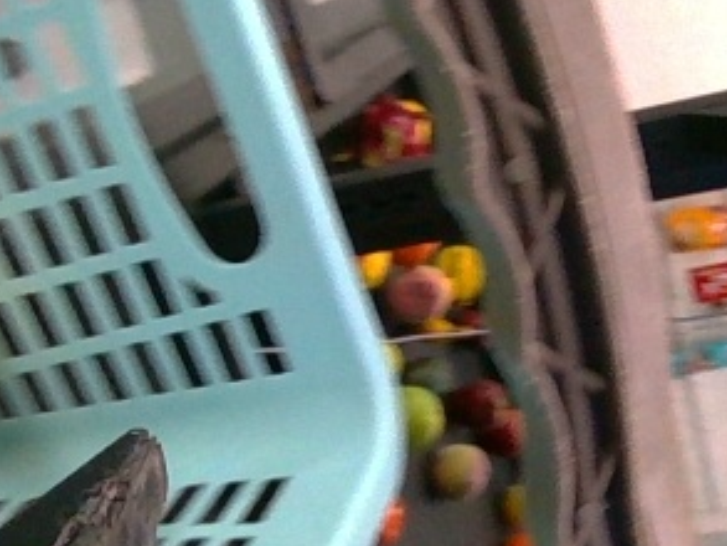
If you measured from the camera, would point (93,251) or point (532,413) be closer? point (532,413)
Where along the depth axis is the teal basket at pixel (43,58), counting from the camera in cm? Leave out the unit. 32.5
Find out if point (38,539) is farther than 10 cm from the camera no
